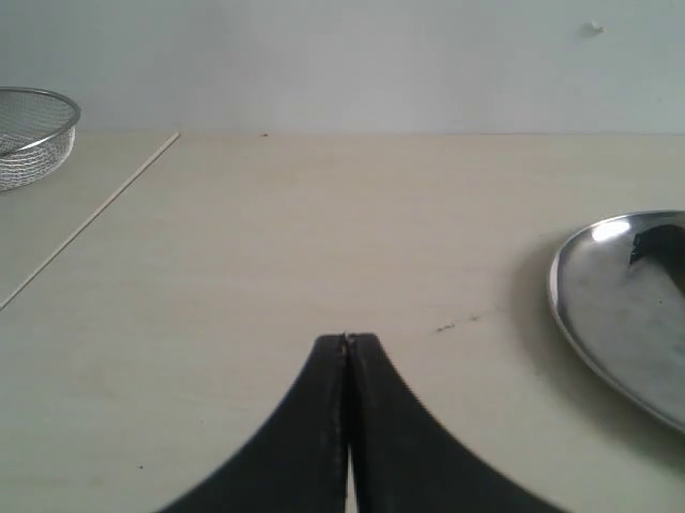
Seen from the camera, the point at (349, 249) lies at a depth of 18.4 inches.
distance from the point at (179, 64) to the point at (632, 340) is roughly 22.6 inches
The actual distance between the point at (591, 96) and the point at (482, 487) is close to 25.4 inches.
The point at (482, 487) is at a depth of 2.5 inches.
